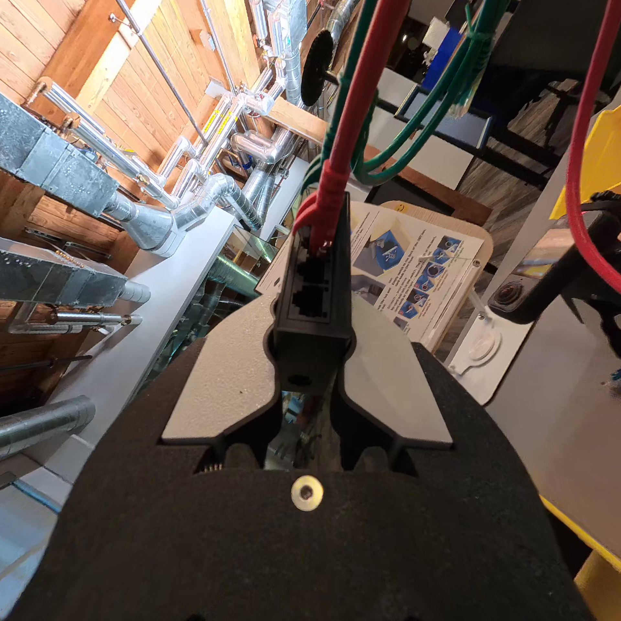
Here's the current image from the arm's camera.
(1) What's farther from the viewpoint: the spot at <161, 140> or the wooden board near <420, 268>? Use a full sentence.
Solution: Comparing the spot at <161, 140> with the wooden board near <420, 268>, the object at greater depth is the spot at <161, 140>.
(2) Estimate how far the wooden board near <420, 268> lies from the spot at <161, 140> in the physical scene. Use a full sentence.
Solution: distance from the spot at <161, 140> to the wooden board near <420, 268> is roughly 11.2 feet
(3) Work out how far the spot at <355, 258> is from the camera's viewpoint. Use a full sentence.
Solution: The spot at <355, 258> appears at a camera distance of 1.8 feet.
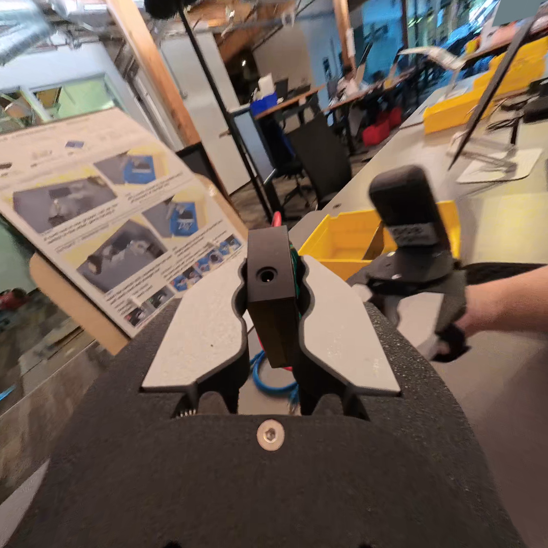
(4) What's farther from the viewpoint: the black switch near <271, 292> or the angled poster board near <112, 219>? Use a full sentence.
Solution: Comparing the black switch near <271, 292> with the angled poster board near <112, 219>, the object at greater depth is the angled poster board.
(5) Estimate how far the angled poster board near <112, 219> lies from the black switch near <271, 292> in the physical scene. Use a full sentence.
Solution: distance from the black switch near <271, 292> to the angled poster board near <112, 219> is roughly 1.3 feet
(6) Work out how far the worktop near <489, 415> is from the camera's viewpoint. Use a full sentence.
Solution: The worktop near <489, 415> appears at a camera distance of 0.9 feet.
